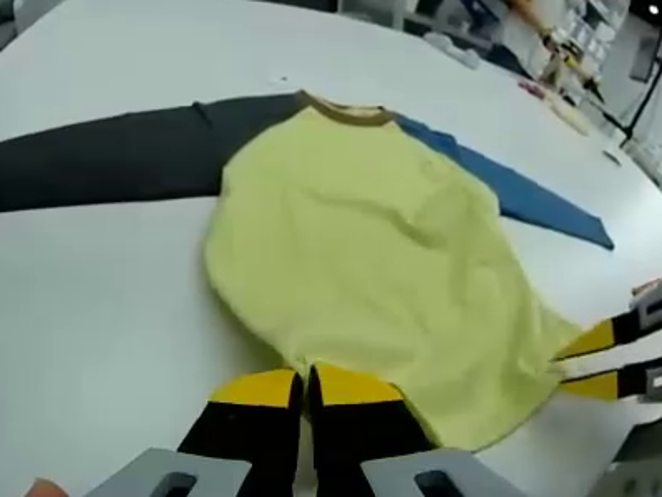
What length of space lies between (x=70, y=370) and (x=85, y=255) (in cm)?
7.9

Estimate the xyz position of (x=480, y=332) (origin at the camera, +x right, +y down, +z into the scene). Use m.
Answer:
(0.110, 0.063, 0.239)

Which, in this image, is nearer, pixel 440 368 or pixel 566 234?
pixel 440 368

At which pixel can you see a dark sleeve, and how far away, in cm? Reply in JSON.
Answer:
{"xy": [85, 158], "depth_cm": 23.8}

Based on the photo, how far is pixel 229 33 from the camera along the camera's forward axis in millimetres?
534

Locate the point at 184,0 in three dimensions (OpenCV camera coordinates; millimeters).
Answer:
(-351, -598, 648)

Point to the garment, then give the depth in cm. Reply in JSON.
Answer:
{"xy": [355, 254], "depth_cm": 25.8}

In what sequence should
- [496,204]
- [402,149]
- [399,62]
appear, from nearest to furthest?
[496,204] → [402,149] → [399,62]

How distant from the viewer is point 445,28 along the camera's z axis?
6.922 ft

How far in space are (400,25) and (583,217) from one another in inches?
46.98

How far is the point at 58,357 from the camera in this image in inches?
5.71

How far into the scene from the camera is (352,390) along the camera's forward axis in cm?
9.6

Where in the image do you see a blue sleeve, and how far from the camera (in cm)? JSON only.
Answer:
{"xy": [515, 189], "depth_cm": 43.8}

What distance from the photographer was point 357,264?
0.251m

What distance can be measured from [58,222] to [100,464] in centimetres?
16.7

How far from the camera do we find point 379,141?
1.263ft

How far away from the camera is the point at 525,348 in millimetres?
236

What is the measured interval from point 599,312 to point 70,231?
52.4cm

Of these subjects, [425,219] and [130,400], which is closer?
[130,400]

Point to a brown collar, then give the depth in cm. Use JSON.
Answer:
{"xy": [344, 113], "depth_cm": 40.0}

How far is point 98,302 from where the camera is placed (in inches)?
6.90
